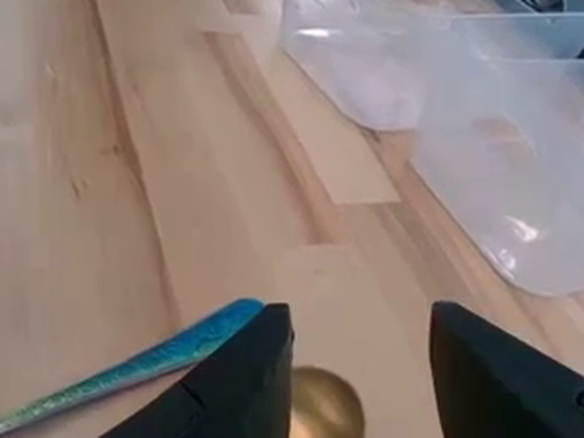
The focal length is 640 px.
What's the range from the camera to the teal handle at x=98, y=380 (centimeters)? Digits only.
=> 22.2
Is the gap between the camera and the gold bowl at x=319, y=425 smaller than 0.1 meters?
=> no
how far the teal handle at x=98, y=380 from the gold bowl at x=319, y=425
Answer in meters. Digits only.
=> 0.078
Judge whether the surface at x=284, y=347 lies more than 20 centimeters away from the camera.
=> no
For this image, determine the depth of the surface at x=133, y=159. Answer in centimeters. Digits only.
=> 31.9
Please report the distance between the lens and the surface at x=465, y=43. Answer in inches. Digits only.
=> 12.4
